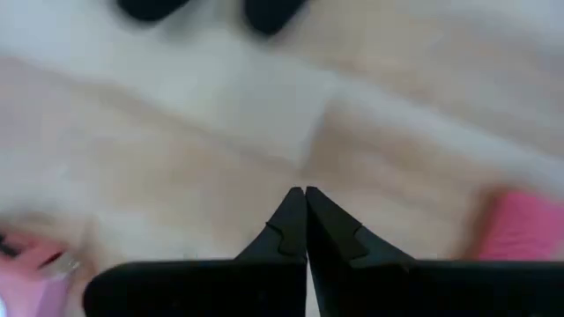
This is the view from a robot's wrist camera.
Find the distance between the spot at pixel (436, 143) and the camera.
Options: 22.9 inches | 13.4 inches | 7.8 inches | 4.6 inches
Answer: 4.6 inches
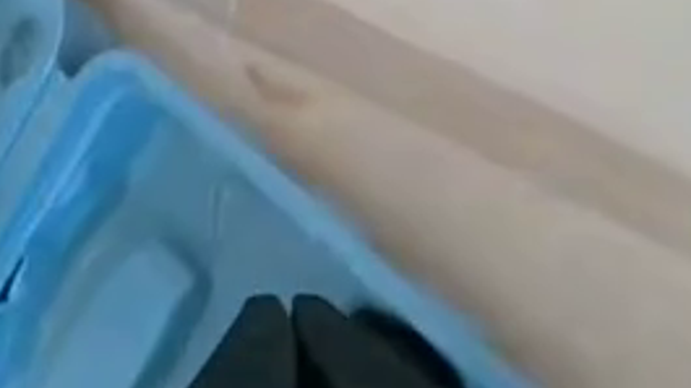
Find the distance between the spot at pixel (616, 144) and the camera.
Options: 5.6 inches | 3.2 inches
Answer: 5.6 inches
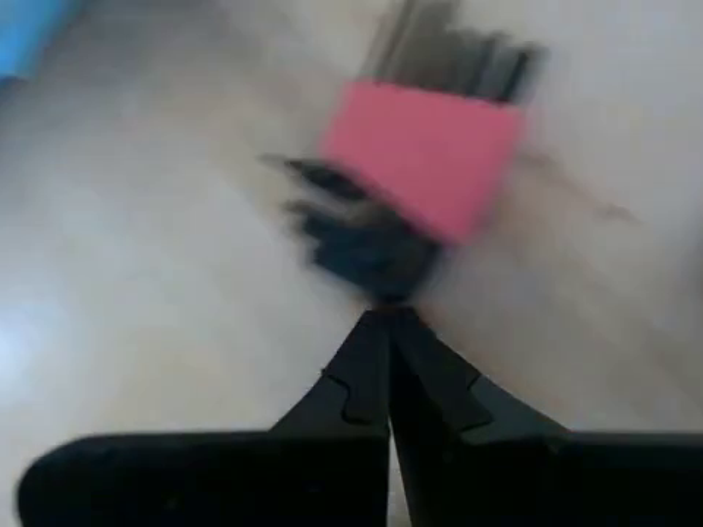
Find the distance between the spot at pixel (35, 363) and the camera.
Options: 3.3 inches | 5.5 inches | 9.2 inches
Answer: 5.5 inches
